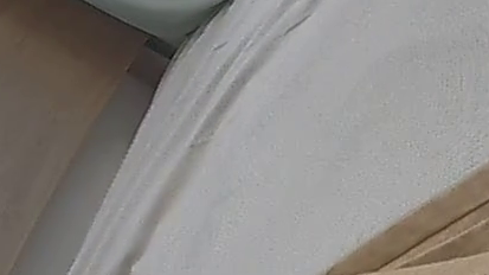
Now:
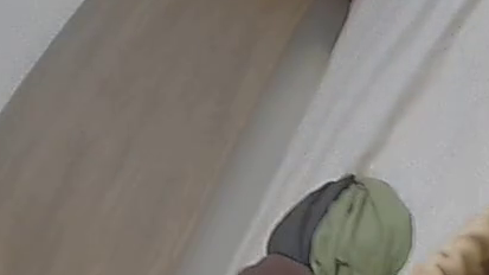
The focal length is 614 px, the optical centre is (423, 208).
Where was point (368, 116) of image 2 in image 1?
[136, 216]
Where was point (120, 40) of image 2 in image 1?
out of view
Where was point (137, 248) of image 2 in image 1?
out of view
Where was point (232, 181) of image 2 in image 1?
out of view
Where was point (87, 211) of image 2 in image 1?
out of view
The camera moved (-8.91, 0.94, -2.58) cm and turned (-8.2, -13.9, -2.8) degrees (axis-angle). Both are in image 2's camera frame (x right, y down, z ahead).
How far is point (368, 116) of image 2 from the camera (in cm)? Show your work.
In image 1: (136, 216)
Lens distortion: too large to triangulate
Depth by eye ≈ 75.3 cm
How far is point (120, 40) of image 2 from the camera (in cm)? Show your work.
In image 1: out of view, so can't triangulate
Depth by eye ≈ 105.5 cm
